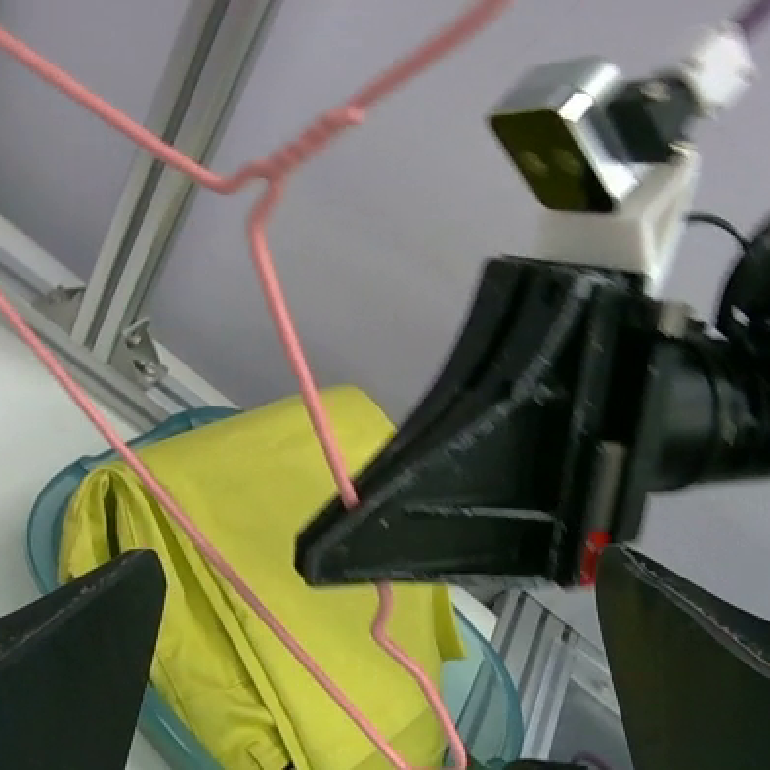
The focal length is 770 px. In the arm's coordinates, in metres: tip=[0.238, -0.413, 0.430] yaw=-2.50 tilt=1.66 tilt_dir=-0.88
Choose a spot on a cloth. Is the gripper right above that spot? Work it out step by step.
Cloth: pixel (251, 477)
Where the gripper would land: below the picture
Error right in the picture ≈ 0.043 m
Error up in the picture ≈ 0.292 m
Picture right, in the arm's axes = (cos(yaw), sin(yaw)) = (cos(-2.50), sin(-2.50)) = (-0.801, -0.598)
Picture up, in the arm's axes = (-sin(yaw), cos(yaw)) = (0.598, -0.801)
Move = error right × picture right + error up × picture up = 0.043 × (-0.801, -0.598) + 0.292 × (0.598, -0.801) = (0.140, -0.260) m
Target = tip + move = (0.238, -0.413) + (0.140, -0.260) = (0.378, -0.673) m
Distance to move = √(0.140² + (-0.260)²) = 0.295 m
Lined up (within 0.02 m)? 0.295 ≥ 0.02, so no
